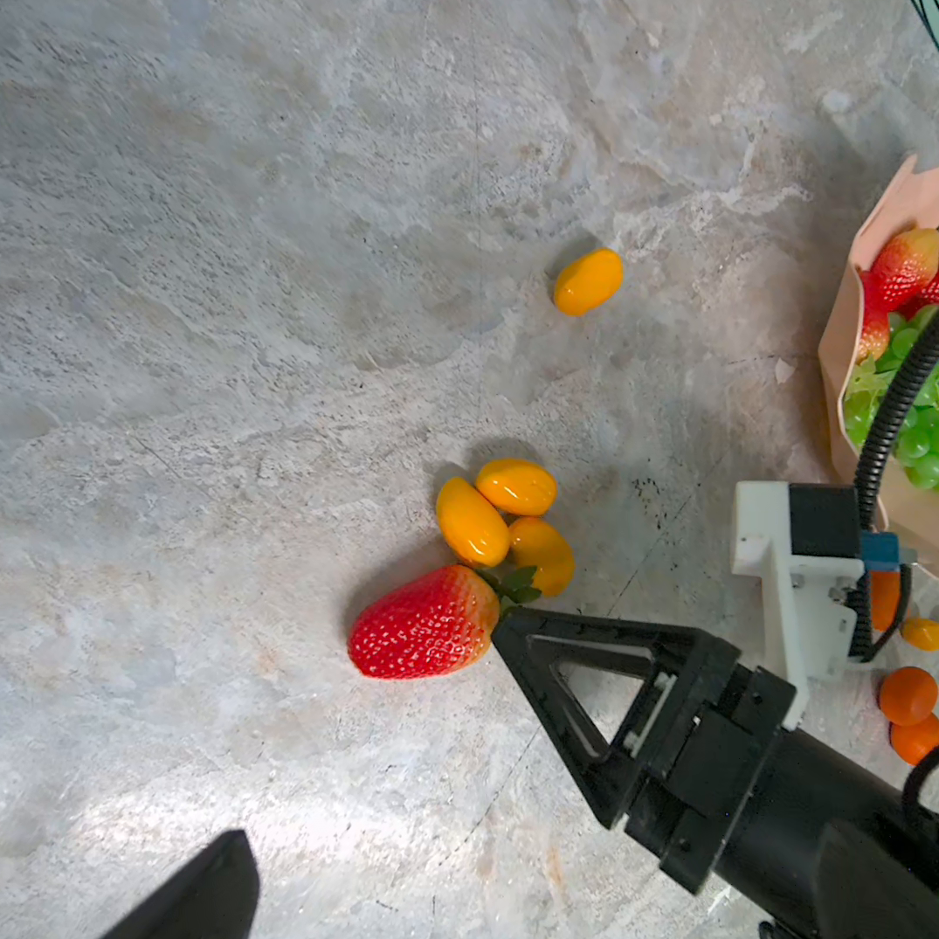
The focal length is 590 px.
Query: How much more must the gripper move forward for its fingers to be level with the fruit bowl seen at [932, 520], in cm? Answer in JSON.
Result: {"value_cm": 30.9}
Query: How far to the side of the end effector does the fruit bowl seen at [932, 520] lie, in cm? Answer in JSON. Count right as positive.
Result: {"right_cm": 28.5}
